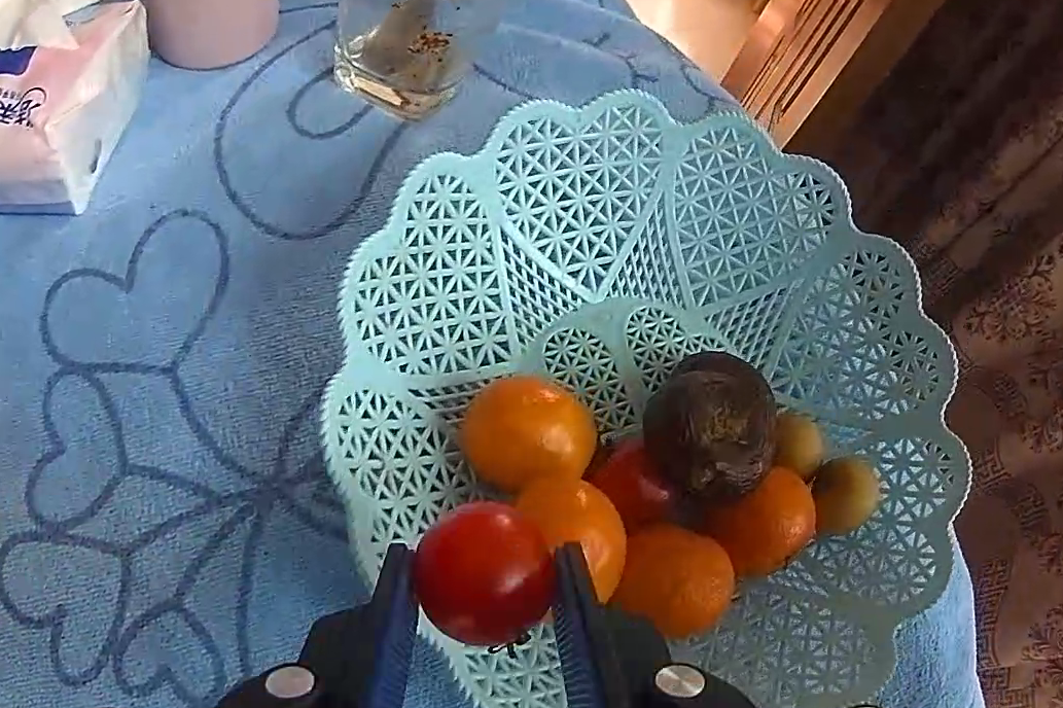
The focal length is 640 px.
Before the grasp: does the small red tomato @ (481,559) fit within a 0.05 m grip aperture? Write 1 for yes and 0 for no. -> 1
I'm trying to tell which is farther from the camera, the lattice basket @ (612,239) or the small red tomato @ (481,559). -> lattice basket
